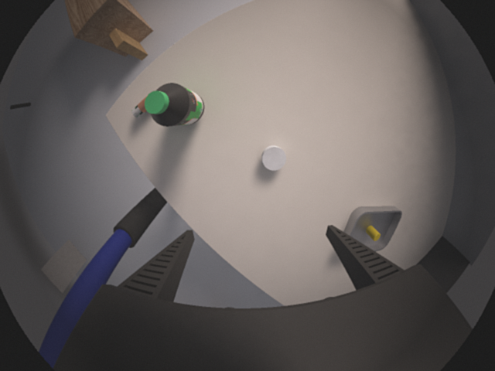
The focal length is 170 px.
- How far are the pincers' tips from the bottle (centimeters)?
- Approximately 19.4cm.
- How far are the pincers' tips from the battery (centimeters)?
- Approximately 34.1cm.
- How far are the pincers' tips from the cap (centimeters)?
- Approximately 23.5cm.
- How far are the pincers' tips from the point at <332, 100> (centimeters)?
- Approximately 34.0cm.
